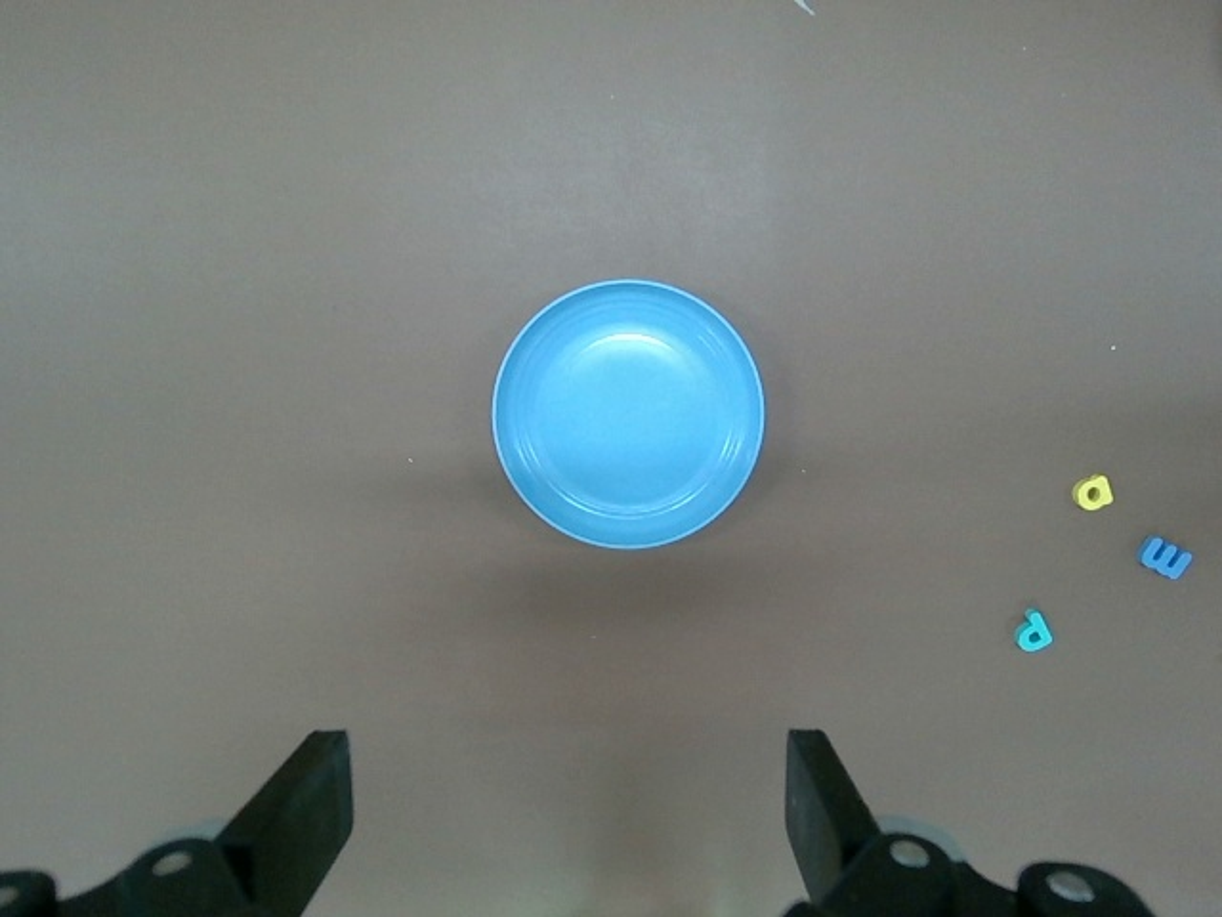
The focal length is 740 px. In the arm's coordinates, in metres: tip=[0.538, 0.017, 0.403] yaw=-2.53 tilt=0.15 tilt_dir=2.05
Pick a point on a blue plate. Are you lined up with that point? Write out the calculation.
Blue plate: at (631, 392)
Going straight down, the gripper lands at: (613, 423)
Offset right in the picture ≈ 0.013 m
Offset up in the picture ≈ 0.022 m
Picture right, in the arm's axes = (cos(yaw), sin(yaw)) = (cos(-2.53), sin(-2.53)) = (-0.819, -0.574)
Picture up, in the arm's axes = (-sin(yaw), cos(yaw)) = (0.574, -0.819)
Move = offset right × picture right + offset up × picture up = 0.013 × (-0.819, -0.574) + 0.022 × (0.574, -0.819) = (0.002, -0.025) m
Target = tip + move = (0.538, 0.017) + (0.002, -0.025) = (0.540, -0.008) m
Length of the move = √(0.002² + (-0.025)²) = 0.025 m
Lined up (within 0.02 m)? 0.025 ≥ 0.02, so no
